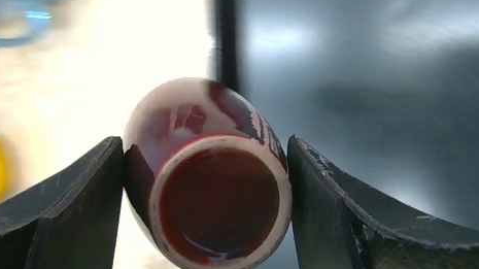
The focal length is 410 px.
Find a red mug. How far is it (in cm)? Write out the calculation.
Pixel: (206, 179)
Endpoints: (151, 238), (261, 116)
Size in pixels = sqrt((261 - 151)^2 + (238 - 116)^2) = 164 px
Physical size ≈ 5.0 cm
Distance = focal length * physical size / size in pixels = 410 * 5.0 / 164 = 12.5 cm
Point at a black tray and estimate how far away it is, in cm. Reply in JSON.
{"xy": [375, 22], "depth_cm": 24.8}
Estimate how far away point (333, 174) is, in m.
0.104
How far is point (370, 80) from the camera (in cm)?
25.2
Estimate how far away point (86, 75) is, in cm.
38.2
